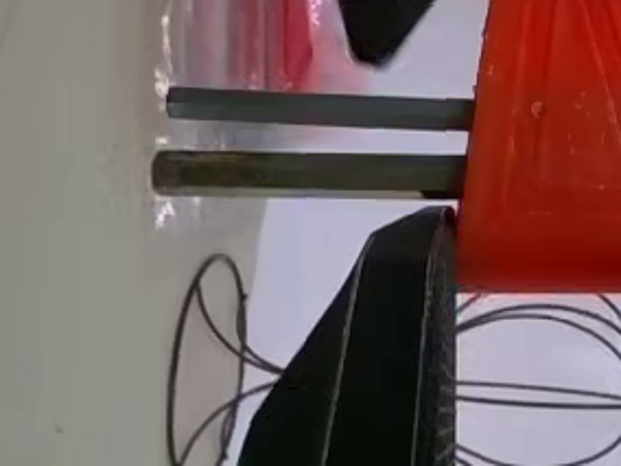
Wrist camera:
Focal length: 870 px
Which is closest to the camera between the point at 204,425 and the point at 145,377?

point at 145,377

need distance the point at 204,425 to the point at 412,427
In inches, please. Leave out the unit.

19.2

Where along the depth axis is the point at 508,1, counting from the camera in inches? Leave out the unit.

4.6

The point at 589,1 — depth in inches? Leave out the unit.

4.5

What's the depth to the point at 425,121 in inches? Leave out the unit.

4.7

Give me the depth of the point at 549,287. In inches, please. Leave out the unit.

3.7

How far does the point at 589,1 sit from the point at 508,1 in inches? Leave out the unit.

0.4

